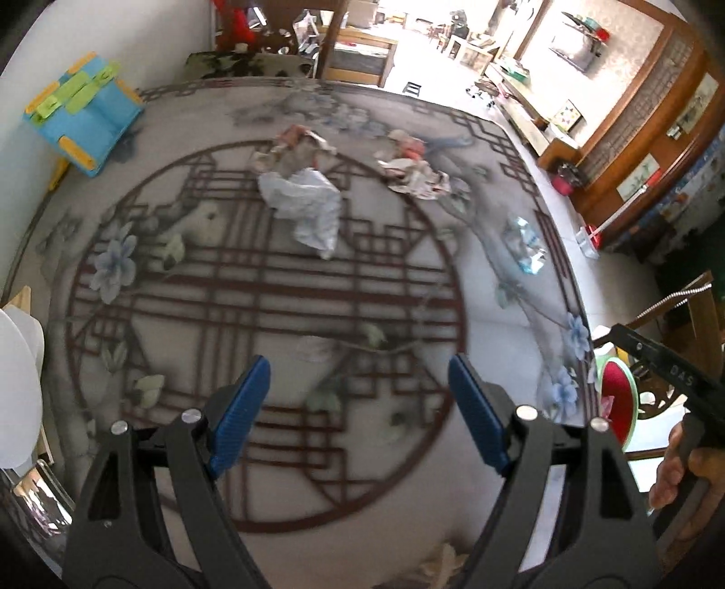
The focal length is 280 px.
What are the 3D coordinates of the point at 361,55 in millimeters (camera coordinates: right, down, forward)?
(1, -1628, 1489)

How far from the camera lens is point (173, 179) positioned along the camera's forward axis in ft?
0.896

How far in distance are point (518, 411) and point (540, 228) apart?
0.400 meters

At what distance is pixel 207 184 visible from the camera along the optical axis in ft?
0.915

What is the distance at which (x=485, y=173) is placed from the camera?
1.306 ft

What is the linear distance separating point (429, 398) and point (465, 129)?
486 millimetres

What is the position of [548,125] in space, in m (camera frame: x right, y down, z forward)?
(1.795, -1.530, 1.903)

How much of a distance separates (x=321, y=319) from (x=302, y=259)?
2.44 inches

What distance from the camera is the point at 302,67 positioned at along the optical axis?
0.535 meters

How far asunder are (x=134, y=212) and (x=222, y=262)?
0.495ft

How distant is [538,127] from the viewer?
199.6cm

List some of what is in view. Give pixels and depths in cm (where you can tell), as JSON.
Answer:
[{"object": "patterned round table", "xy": [281, 490], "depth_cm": 16.8}, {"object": "glass container", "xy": [41, 494]}, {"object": "crumpled white paper", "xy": [308, 204], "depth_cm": 22.8}, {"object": "crumpled printed wrapper", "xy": [295, 145], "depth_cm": 24.8}, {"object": "shiny blue snack wrapper", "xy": [526, 245], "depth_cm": 32.4}]

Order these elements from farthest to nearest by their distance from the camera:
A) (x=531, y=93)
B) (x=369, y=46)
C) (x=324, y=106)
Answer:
(x=531, y=93), (x=369, y=46), (x=324, y=106)

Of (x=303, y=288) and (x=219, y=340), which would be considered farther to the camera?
(x=303, y=288)

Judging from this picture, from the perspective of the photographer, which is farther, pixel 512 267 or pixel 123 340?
pixel 512 267

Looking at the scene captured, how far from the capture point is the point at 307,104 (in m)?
0.391

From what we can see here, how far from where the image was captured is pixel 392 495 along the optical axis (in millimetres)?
181

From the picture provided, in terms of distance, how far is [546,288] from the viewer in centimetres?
31.6
